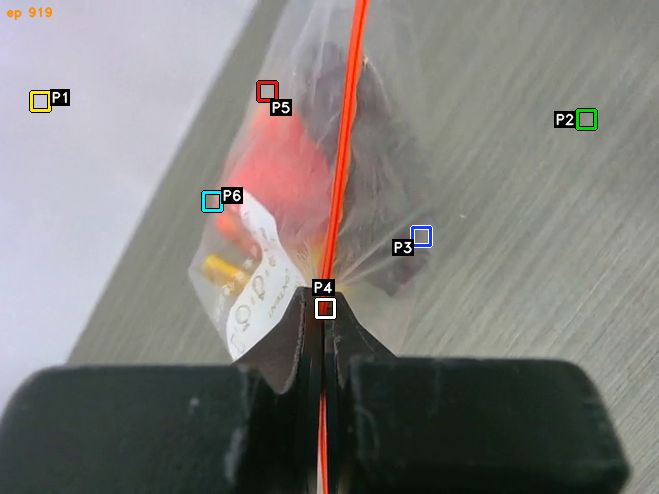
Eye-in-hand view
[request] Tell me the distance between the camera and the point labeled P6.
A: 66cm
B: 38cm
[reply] B: 38cm
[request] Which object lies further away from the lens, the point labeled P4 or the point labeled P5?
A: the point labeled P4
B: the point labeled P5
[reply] B: the point labeled P5
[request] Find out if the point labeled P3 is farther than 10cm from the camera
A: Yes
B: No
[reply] A: Yes
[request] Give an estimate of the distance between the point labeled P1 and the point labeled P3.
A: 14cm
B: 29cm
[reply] B: 29cm
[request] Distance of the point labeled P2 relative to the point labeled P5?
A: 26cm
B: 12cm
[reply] A: 26cm
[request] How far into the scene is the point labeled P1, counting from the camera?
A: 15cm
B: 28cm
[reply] B: 28cm
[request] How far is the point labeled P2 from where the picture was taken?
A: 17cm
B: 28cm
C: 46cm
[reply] B: 28cm
